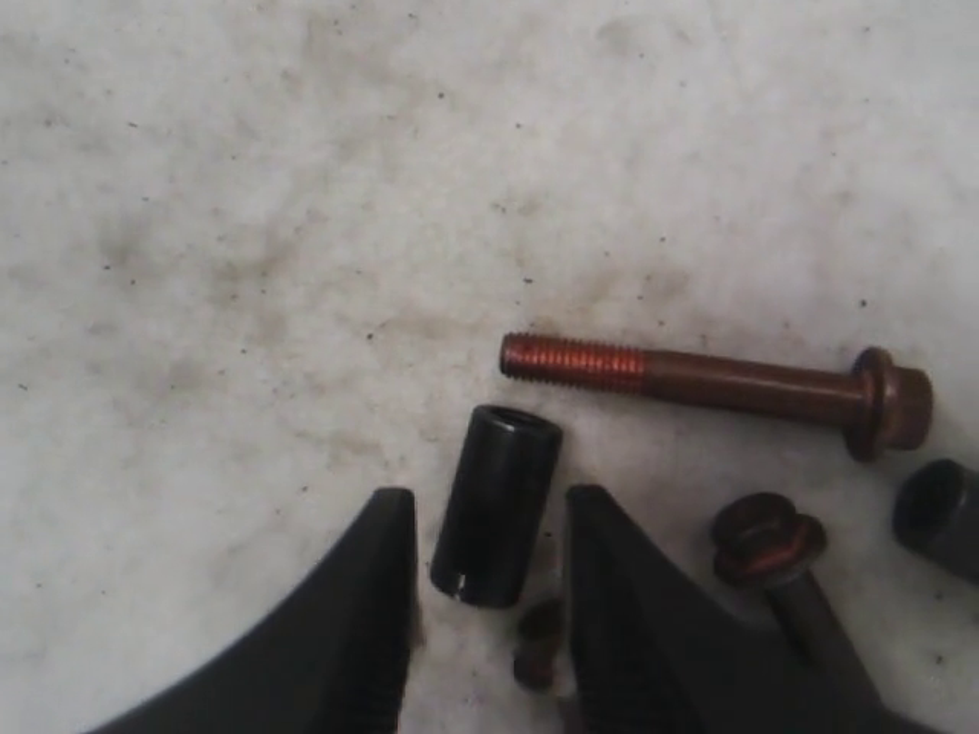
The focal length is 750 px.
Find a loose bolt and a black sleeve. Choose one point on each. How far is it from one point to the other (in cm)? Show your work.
Loose bolt: at (719, 384), depth ≈ 13.4 cm
Black sleeve: at (505, 459), depth ≈ 13.3 cm
Offset across the image ≈ 4.0 cm
Depth offset = 13.4 - 13.3 = 0.1 cm
Straight-line distance = √(offset across the image² + depth offset²) = √(4.0² + 0.1²) = 4.0 cm
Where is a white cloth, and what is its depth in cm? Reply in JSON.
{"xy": [228, 228], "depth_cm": 15.0}
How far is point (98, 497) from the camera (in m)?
0.155
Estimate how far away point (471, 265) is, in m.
0.146
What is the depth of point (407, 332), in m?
0.148
